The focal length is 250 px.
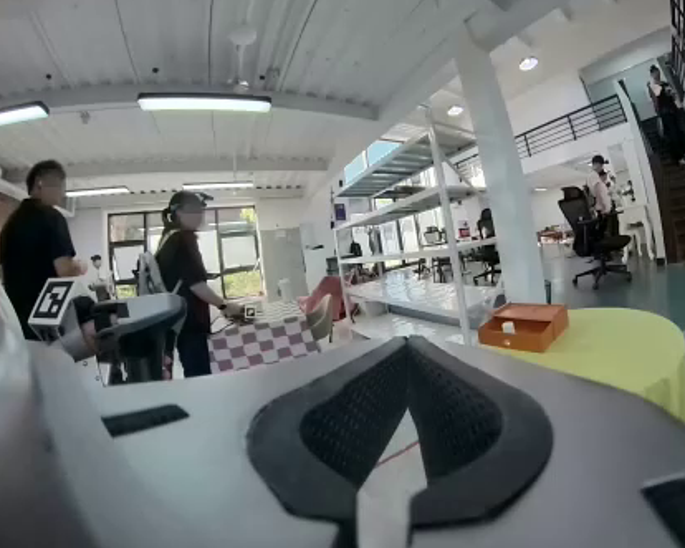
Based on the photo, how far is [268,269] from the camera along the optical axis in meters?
6.204

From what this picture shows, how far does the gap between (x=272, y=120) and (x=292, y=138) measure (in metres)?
0.650

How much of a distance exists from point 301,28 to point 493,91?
1783 mm

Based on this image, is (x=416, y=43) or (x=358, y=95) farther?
(x=358, y=95)

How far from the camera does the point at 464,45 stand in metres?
1.405

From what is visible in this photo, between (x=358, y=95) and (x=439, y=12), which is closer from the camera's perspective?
(x=439, y=12)

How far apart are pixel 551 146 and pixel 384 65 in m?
6.826

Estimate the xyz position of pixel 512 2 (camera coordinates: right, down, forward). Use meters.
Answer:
(1.176, -2.048, 0.858)

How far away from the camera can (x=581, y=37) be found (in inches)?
96.28

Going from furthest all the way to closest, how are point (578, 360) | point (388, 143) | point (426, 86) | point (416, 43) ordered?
point (388, 143) > point (426, 86) > point (416, 43) > point (578, 360)

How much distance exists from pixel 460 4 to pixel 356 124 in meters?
2.373

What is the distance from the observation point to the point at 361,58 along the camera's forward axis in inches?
76.31

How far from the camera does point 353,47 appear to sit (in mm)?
1770

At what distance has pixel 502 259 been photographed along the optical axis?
1667mm

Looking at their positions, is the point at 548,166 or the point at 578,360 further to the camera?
the point at 548,166

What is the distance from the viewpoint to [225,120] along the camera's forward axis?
2.997 metres

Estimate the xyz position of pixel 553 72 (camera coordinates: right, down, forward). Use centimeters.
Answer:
(610.8, -590.1, 399.5)

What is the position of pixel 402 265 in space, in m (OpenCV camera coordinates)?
(2.013, -0.242, 8.281)

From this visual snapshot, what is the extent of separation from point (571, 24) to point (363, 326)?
8625 millimetres

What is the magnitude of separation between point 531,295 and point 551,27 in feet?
23.051

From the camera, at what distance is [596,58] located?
2.677 metres

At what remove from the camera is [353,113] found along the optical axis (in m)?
2.808

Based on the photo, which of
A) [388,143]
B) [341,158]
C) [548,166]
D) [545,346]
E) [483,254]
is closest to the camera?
[545,346]
